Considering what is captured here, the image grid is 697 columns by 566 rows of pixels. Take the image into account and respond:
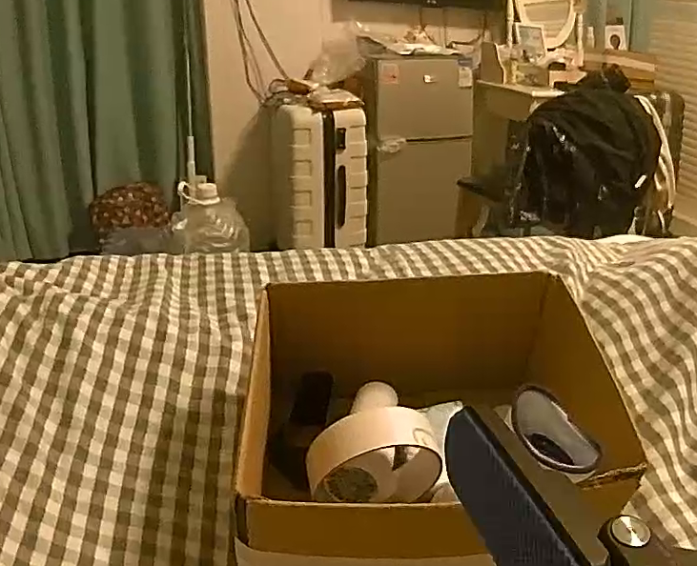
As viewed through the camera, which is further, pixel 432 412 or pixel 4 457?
pixel 432 412

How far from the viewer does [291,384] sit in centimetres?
43.5

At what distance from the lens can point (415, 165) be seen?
6.670 feet

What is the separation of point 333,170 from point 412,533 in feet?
5.625

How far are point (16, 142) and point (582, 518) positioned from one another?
2.299m

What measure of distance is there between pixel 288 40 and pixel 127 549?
2.089m

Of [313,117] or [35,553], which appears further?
[313,117]

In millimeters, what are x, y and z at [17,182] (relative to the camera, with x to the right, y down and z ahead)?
(-1255, -381, 1970)

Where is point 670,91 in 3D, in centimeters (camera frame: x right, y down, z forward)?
(153.5, -80.6, 231.1)

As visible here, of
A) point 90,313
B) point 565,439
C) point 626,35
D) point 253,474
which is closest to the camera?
point 565,439

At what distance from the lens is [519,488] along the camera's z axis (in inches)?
3.76

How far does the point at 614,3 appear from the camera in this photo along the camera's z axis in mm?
2446

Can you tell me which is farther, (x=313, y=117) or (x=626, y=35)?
(x=626, y=35)

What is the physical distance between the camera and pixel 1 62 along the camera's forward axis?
1771mm

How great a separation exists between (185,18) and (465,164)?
3.894ft

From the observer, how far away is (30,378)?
1.219 ft

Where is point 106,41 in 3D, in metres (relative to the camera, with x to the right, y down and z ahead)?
(-0.887, -0.920, 1.951)

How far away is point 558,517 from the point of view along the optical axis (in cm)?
8.5

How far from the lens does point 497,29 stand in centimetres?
230.9

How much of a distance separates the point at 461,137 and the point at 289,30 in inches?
29.98

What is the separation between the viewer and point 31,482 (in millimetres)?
316

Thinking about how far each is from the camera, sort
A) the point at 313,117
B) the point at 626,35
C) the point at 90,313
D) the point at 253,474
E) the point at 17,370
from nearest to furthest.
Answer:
the point at 253,474
the point at 17,370
the point at 90,313
the point at 313,117
the point at 626,35

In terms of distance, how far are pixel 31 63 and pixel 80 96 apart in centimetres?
23.3
